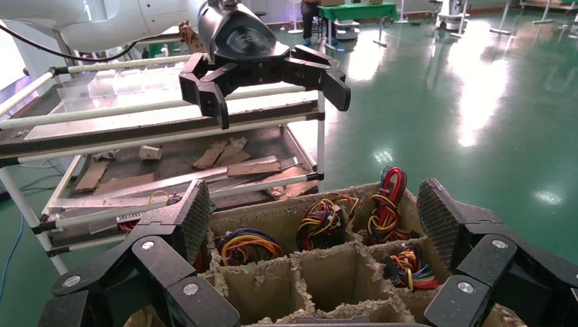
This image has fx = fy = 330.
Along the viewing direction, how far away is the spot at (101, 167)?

1.56 meters

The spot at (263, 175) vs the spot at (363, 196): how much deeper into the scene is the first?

0.98 meters

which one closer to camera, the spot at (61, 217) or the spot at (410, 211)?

the spot at (410, 211)

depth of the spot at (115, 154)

1.68 meters

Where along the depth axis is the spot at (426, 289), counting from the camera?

0.35 meters

